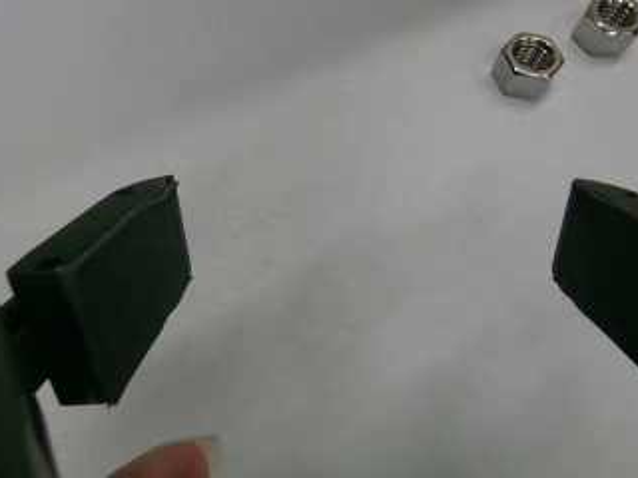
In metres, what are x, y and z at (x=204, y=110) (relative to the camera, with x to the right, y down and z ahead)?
(-0.042, -0.048, 0.164)

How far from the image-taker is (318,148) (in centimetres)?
15.5

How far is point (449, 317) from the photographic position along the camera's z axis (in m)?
0.131

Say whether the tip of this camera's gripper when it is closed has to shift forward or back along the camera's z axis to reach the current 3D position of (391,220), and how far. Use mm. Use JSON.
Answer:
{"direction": "forward", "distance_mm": 37}

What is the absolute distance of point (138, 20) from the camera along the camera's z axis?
0.181 m

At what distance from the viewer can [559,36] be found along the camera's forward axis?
0.170 metres

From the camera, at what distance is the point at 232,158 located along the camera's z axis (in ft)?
0.509

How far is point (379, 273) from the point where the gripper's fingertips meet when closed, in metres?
0.035

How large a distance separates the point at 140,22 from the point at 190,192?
0.084 metres

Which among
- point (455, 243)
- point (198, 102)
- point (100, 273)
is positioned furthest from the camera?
point (198, 102)

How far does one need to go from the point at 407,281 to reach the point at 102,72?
0.461 feet

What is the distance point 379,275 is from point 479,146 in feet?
0.203

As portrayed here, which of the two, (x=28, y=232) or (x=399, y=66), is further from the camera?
(x=399, y=66)

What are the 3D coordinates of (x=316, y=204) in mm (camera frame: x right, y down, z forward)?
(-1, -12, 147)

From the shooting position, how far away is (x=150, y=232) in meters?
0.083

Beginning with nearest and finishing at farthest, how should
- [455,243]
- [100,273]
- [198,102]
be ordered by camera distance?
1. [100,273]
2. [455,243]
3. [198,102]

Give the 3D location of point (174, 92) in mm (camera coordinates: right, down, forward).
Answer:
(-54, -55, 167)

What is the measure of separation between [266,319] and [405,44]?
121mm

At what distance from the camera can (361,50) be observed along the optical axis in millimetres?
171

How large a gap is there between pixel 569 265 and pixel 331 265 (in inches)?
2.78

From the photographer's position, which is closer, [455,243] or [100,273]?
[100,273]

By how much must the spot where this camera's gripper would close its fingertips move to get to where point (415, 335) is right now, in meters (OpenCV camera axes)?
(0.018, 0.034, 0.023)

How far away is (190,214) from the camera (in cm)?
14.8

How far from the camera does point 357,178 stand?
0.493 feet

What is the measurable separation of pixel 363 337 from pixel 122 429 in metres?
0.072

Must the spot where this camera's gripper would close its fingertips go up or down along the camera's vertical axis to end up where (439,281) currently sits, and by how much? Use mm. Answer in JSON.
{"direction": "down", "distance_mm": 18}
